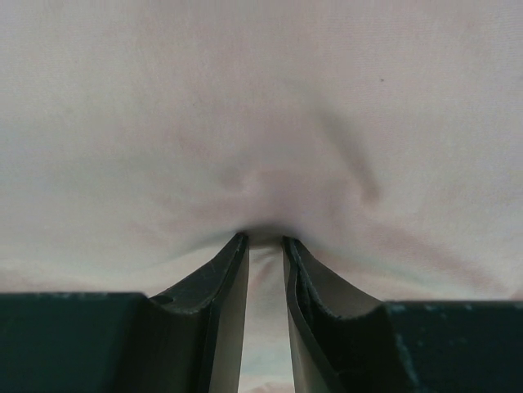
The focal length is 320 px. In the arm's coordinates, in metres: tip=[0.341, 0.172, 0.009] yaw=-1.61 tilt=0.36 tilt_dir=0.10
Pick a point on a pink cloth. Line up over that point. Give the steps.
Pink cloth: pixel (355, 127)
Spot straight below the gripper: (265, 238)
Error right in the picture ≈ 0.033 m
Error up in the picture ≈ 0.054 m
Picture right, in the arm's axes = (cos(yaw), sin(yaw)) = (cos(-1.61), sin(-1.61)) = (-0.039, -0.999)
Picture up, in the arm's axes = (-sin(yaw), cos(yaw)) = (0.999, -0.039)
Move = error right × picture right + error up × picture up = 0.033 × (-0.039, -0.999) + 0.054 × (0.999, -0.039) = (0.053, -0.035) m
Goal = tip + move = (0.341, 0.172) + (0.053, -0.035) = (0.394, 0.137) m
Distance to move = √(0.053² + (-0.035)²) = 0.064 m
Lined up before the move (within 0.02 m)? 0.064 ≥ 0.02, so no
